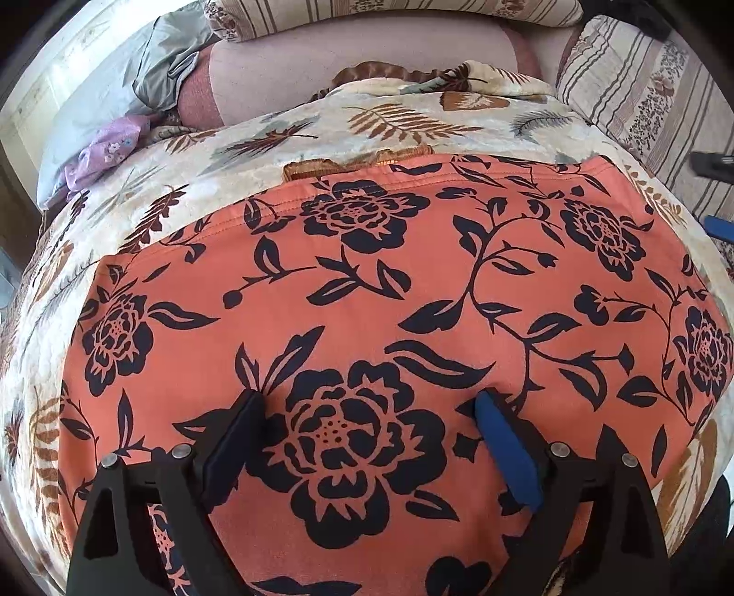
Query: Which object has the greater depth, the leaf-patterned blanket at (404,124) or the orange floral garment at (413,284)?
Result: the leaf-patterned blanket
Query: Would point (464,542) be farther from the viewpoint than point (159,140)?
Result: no
Query: Which object has the greater depth, point (174,194) or point (444,155)?
Result: point (174,194)
Query: checking depth order, point (438,462) or point (320,259) nearer the camera?
Result: point (438,462)
